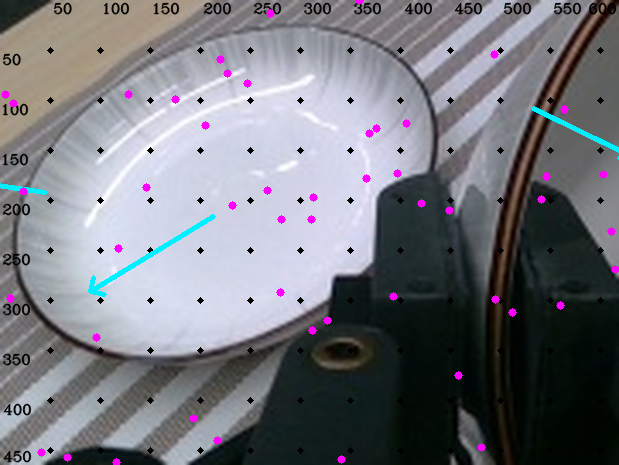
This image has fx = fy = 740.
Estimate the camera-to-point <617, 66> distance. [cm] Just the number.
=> 11.4
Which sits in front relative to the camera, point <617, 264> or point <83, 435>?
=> point <617, 264>
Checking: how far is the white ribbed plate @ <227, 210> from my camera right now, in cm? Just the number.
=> 33.4
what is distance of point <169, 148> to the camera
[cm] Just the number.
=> 36.8
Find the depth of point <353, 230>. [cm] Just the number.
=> 30.6
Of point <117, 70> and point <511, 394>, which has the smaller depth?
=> point <511, 394>
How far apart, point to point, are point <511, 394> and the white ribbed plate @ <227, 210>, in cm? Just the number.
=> 26.5
